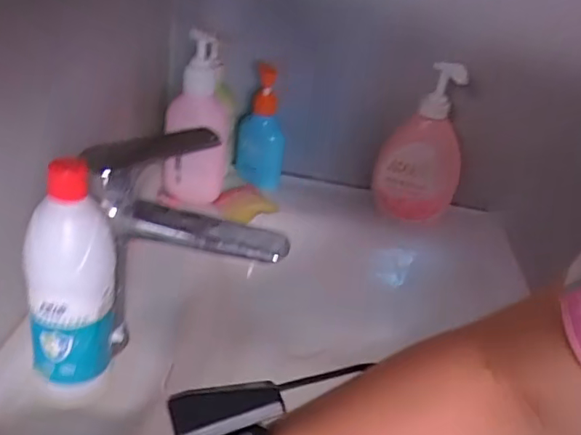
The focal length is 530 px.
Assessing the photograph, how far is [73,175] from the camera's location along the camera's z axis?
1.092 ft

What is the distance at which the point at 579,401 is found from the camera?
0.311m

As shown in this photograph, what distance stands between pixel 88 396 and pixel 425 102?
531 millimetres

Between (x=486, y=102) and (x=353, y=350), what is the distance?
0.371 meters

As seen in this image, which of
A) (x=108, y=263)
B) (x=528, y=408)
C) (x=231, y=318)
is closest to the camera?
(x=528, y=408)

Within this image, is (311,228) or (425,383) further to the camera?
(311,228)

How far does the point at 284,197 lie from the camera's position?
768 millimetres

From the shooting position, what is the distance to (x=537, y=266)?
75.7 centimetres

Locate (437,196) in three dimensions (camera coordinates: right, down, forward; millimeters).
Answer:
(200, -28, 763)

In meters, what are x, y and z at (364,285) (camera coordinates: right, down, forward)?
(0.101, 0.095, 0.750)

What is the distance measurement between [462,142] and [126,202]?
1.614ft

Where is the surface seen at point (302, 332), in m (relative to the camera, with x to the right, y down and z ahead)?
(0.016, 0.160, 0.742)

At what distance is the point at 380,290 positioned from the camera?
2.465 ft

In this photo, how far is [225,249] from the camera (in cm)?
39.1

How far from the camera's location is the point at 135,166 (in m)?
0.399

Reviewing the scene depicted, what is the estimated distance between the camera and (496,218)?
0.769 metres

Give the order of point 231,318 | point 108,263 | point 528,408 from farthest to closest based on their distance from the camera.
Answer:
1. point 231,318
2. point 108,263
3. point 528,408

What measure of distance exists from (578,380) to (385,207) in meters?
0.472

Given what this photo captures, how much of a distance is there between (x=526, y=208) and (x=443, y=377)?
19.65 inches

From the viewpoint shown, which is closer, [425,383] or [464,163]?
[425,383]

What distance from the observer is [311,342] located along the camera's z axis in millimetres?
745

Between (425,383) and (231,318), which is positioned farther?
(231,318)

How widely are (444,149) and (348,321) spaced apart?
0.264 metres
